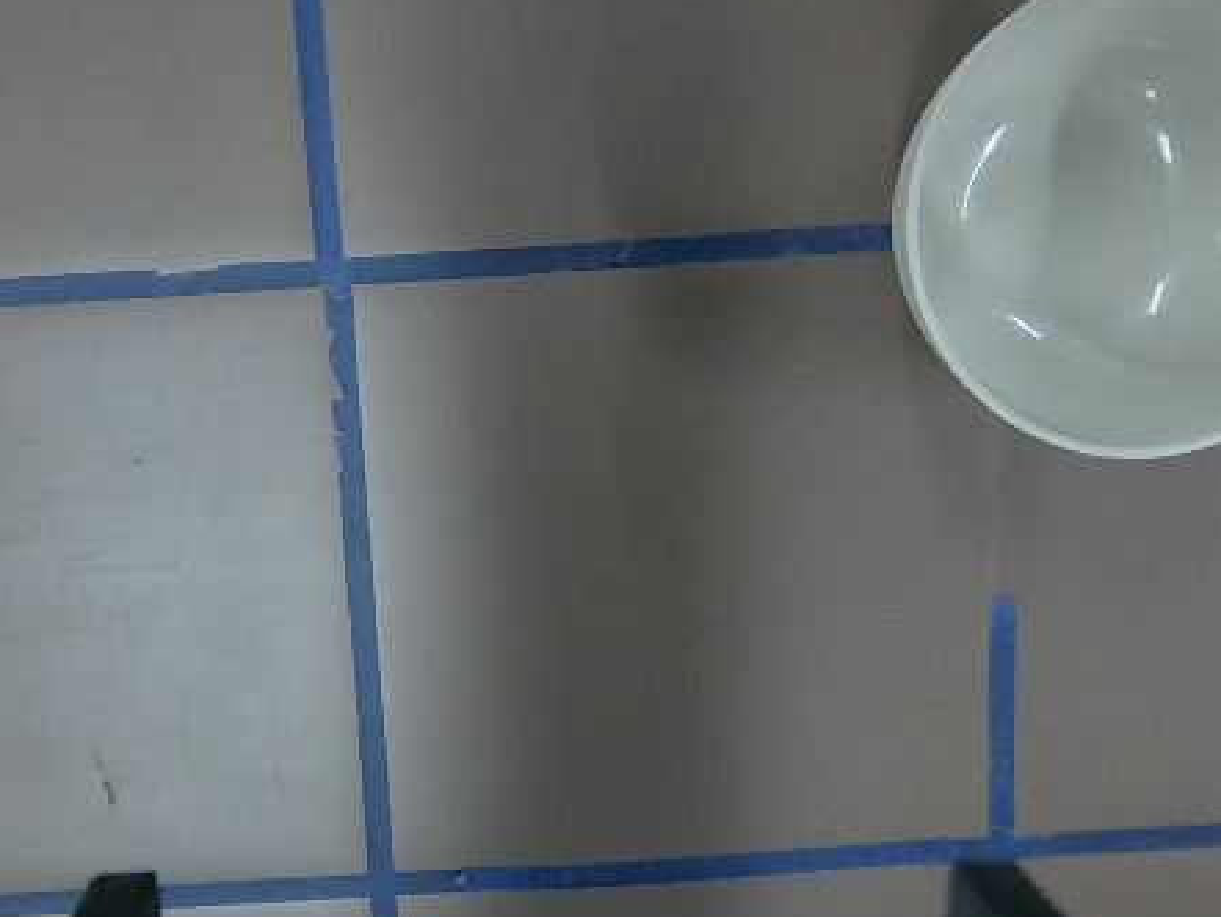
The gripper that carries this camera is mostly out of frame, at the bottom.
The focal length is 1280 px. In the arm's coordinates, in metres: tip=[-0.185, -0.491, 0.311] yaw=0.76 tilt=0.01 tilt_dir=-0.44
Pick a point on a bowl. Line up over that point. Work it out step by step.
Bowl: at (1111, 186)
Where the gripper would land: (483, 484)
Error right in the image ≈ 0.226 m
Error up in the image ≈ 0.103 m
Image right, in the arm's axes = (cos(yaw), sin(yaw)) = (cos(0.76), sin(0.76)) = (0.725, 0.689)
Image up, in the arm's axes = (-sin(yaw), cos(yaw)) = (-0.689, 0.725)
Move = error right × image right + error up × image up = 0.226 × (0.725, 0.689) + 0.103 × (-0.689, 0.725) = (0.093, 0.230) m
Target = tip + move = (-0.185, -0.491) + (0.093, 0.230) = (-0.092, -0.261) m
Length of the move = √(0.093² + 0.230²) = 0.248 m
Lined up before the move (within 0.02 m)? 0.248 ≥ 0.02, so no
